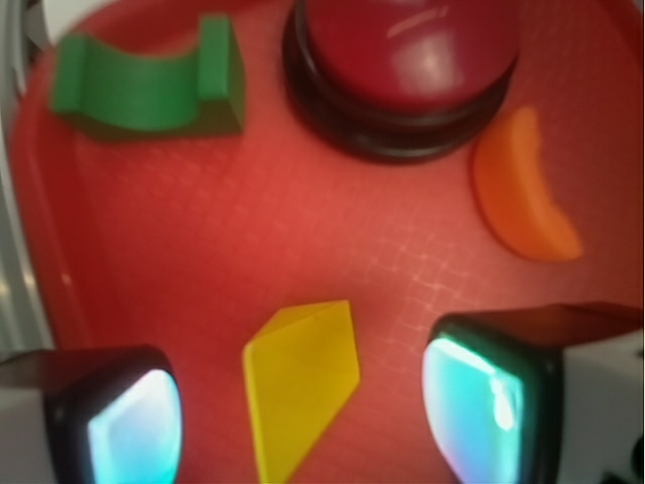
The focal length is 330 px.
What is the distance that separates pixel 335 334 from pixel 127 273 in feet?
0.262

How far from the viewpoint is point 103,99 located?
0.354ft

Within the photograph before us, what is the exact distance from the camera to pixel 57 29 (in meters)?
0.134

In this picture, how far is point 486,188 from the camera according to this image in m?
0.117

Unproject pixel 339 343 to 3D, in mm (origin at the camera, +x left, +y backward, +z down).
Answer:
(-10, -103, 30)

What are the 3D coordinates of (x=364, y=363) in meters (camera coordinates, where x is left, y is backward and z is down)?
(-0.021, -0.118, 0.041)

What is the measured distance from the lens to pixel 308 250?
122mm

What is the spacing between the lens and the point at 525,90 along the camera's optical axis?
12.9 centimetres

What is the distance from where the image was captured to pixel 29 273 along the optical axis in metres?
0.111

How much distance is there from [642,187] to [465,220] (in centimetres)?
8.5

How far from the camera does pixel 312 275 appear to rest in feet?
0.397

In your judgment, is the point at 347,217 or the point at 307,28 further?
the point at 347,217

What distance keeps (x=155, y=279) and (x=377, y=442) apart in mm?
99

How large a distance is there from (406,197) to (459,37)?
5.4 cm

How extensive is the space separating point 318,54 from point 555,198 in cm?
10.5

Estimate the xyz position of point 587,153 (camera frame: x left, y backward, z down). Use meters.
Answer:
(-0.115, -0.126, -0.038)

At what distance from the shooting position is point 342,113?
4.36 inches

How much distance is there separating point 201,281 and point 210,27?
0.084 meters

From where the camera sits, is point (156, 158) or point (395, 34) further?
point (156, 158)

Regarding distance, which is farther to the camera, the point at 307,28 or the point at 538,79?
the point at 538,79

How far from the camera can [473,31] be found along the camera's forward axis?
3.88 inches
